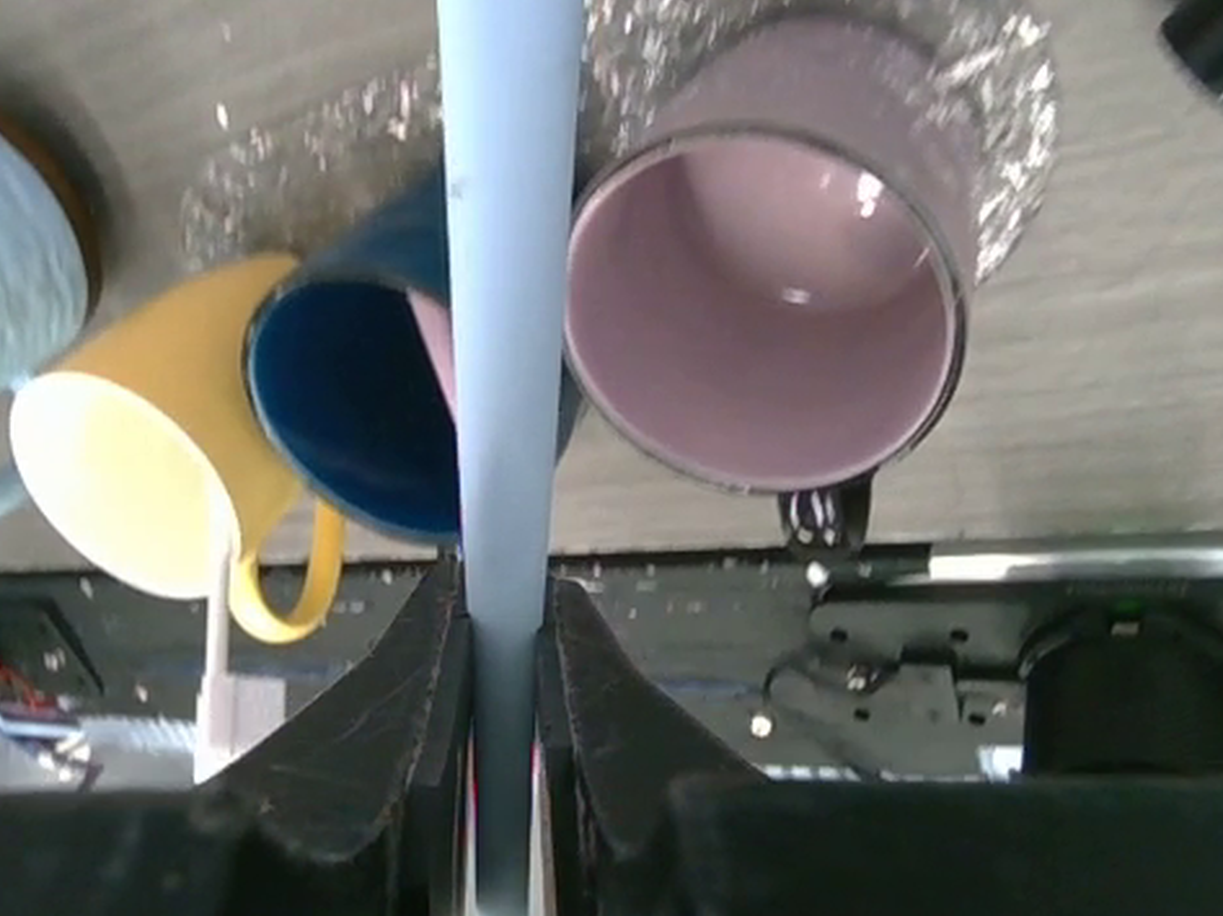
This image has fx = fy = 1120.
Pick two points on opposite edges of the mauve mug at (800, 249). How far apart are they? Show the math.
Actual size ≈ 11.1 cm
Edge pixels: (663, 462), (924, 58)
Apparent size = √((924 - 663)² + (462 - 58)²) = 481 px
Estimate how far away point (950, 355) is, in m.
0.22
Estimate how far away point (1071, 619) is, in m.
0.35
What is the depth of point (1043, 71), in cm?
27.0
